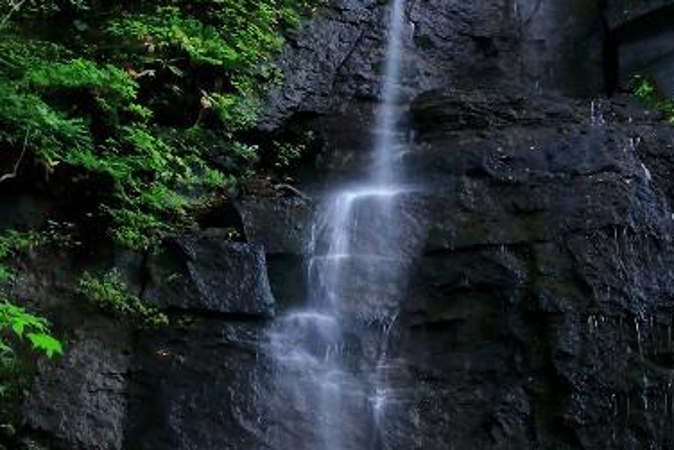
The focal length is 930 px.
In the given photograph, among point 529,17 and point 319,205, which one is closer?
point 319,205

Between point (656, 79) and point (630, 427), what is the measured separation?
15.7 ft

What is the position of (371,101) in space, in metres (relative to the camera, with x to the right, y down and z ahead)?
(0.43, -1.47, 11.06)

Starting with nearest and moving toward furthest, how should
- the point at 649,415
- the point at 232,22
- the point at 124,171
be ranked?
the point at 649,415
the point at 124,171
the point at 232,22

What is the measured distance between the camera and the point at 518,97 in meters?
10.1

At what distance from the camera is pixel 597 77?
1133cm

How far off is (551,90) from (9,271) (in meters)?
6.63

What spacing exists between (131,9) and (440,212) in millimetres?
4114

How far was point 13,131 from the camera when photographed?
8.32 m

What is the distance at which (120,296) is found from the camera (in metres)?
8.17

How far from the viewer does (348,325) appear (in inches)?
329

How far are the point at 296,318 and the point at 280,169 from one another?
90.8 inches

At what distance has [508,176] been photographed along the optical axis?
8.81 m

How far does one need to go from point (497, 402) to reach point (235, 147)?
13.3 ft

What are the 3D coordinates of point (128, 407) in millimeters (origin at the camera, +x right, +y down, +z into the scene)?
(-1581, 1408, 7765)

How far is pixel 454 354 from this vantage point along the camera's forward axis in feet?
26.3

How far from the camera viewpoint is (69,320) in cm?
799

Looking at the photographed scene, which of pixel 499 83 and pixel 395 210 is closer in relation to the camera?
pixel 395 210

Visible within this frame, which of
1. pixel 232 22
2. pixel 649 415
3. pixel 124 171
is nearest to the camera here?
pixel 649 415

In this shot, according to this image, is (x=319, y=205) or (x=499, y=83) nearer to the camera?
(x=319, y=205)

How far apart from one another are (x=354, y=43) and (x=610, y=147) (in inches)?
154

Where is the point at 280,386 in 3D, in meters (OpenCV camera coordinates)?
(-0.43, 1.31, 7.94)

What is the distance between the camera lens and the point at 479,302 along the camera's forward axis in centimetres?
813
